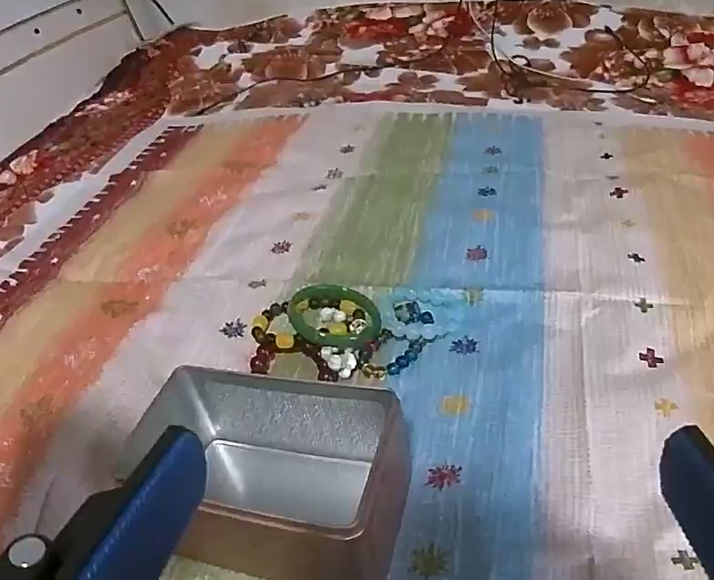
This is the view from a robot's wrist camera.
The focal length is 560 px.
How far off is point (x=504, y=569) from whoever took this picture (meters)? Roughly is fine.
Looks like 0.26 m.
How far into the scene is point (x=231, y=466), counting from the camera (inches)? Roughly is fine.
Point (x=231, y=466) sits about 14 in away.
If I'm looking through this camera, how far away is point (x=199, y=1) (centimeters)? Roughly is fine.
I'd estimate 126 cm.
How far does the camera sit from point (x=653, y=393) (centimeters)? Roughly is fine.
34 cm or so.
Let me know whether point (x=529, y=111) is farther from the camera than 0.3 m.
yes
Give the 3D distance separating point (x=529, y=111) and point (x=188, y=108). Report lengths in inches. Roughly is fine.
Roughly 24 in.
